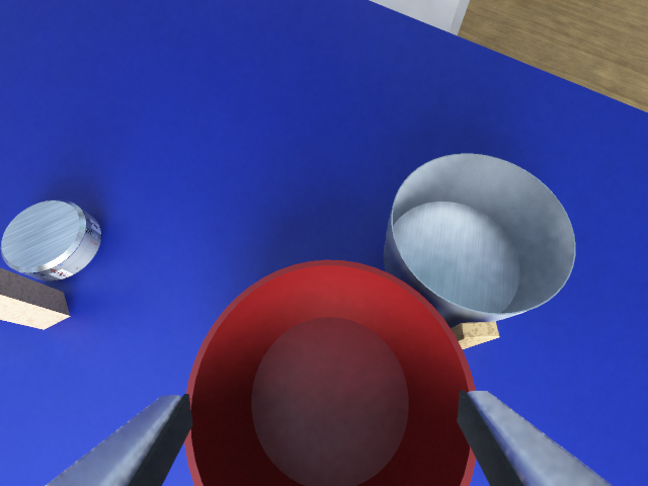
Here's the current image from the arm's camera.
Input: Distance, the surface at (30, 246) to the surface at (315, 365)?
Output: 12.2 inches
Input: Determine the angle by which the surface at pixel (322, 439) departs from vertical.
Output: 90°
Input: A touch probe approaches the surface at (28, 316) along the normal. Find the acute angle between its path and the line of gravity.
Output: 90°
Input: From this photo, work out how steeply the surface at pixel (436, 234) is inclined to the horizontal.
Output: 0°
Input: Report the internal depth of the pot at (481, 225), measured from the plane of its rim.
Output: 3.1 inches
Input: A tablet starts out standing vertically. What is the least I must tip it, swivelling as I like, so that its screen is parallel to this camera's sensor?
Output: 66°
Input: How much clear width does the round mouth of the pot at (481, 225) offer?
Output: 6.0 inches
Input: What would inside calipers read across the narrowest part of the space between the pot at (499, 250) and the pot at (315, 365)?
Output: 0.4 inches
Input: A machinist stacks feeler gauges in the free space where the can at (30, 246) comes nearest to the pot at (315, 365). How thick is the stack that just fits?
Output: 7.7 inches
